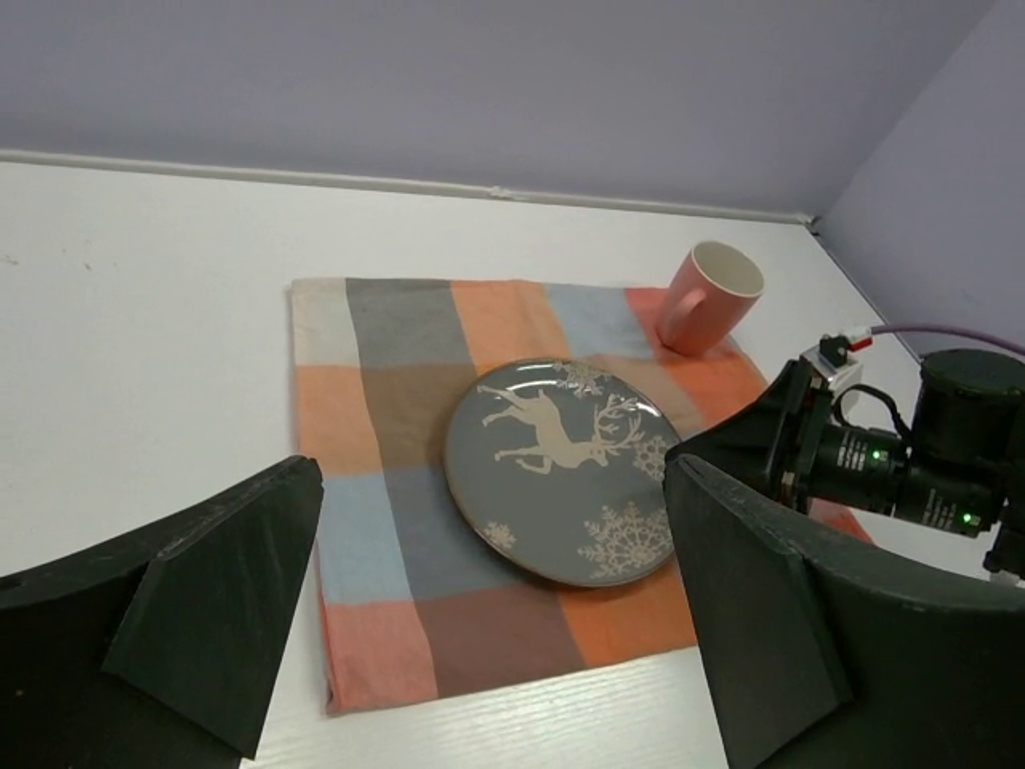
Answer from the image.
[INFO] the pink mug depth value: 0.573 m
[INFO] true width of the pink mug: 0.075 m
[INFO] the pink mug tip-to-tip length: 0.116 m
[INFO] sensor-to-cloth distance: 0.411 m
